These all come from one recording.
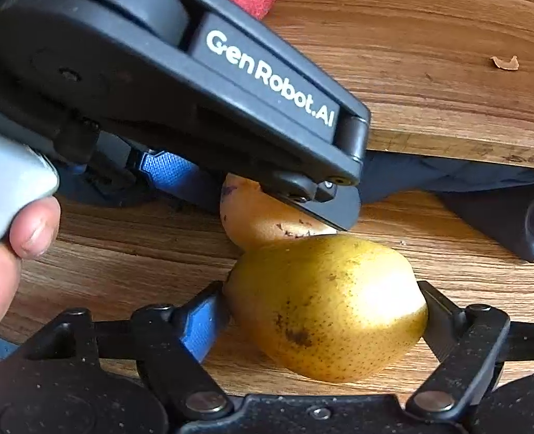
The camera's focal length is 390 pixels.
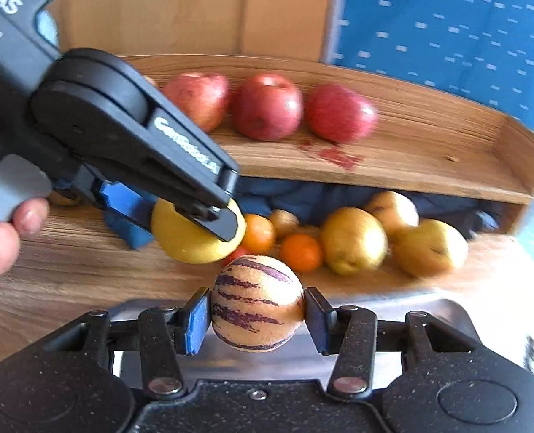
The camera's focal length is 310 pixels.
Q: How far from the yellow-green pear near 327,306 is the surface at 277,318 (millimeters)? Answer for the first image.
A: I'd say 16 millimeters.
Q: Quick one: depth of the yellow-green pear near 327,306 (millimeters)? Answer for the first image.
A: Somewhere near 110 millimeters.
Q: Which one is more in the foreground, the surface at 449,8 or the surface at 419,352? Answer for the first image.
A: The surface at 419,352 sits closer.
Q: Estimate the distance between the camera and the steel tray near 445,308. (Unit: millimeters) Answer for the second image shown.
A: Estimated at 232 millimeters.
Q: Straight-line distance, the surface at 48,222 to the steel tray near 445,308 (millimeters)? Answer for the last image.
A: 383 millimeters
